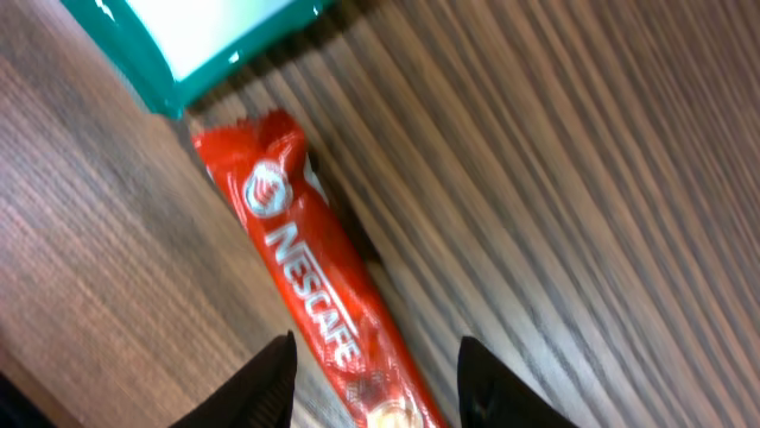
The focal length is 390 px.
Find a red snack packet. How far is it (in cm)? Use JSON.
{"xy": [252, 152], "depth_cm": 10.5}
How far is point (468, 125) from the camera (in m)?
0.110
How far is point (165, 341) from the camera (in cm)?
13.1
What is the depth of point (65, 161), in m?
0.119
